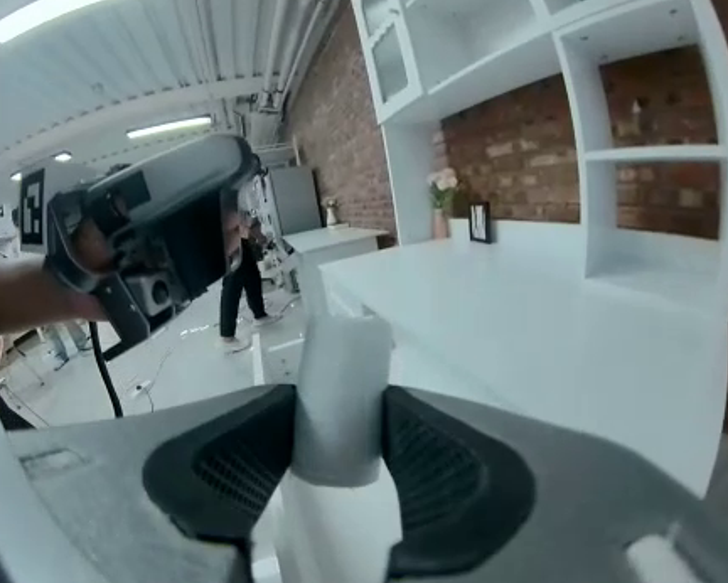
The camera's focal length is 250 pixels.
[request] What's the camera depth reading for the spot at (157, 106)? In cm, please. Digits only.
[reply] 217.1
[request] Taking depth into account, what's the distance between the spot at (221, 167) and the spot at (401, 139)? In cm, please. Digits only.
[reply] 104.5
[request] Tell me the distance between the spot at (157, 106) and the spot at (309, 214). In cm, please. Digits only.
[reply] 256.4
[request] In terms of distance to the camera, which is greater: the spot at (506, 385) or the spot at (309, 214)?
[reply] spot at (309, 214)
[request] From the camera, how far is the spot at (455, 189)? In cm, please. Digits only.
[reply] 96.9
[request] For this photo, is the spot at (359, 69) or the spot at (221, 167) closer to the camera?
[reply] spot at (221, 167)
[request] How far does the spot at (401, 139) lie from the point of view of this shot? In cm, please. Digits only.
[reply] 95.8
